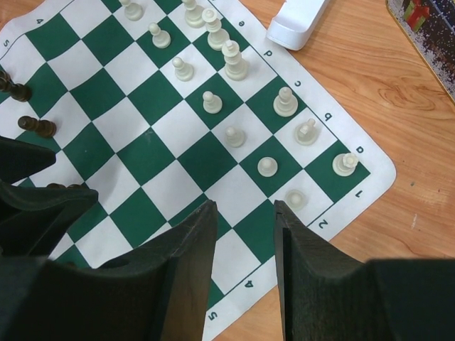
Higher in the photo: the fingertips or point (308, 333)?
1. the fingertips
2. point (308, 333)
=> 1. the fingertips
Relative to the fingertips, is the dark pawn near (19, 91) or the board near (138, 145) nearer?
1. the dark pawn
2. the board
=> 2. the board
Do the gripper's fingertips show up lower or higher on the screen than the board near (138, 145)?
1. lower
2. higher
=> 1. lower
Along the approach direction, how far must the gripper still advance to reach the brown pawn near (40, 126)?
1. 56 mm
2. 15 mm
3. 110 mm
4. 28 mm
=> 3. 110 mm
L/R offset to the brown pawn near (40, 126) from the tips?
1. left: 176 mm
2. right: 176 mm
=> 1. left: 176 mm
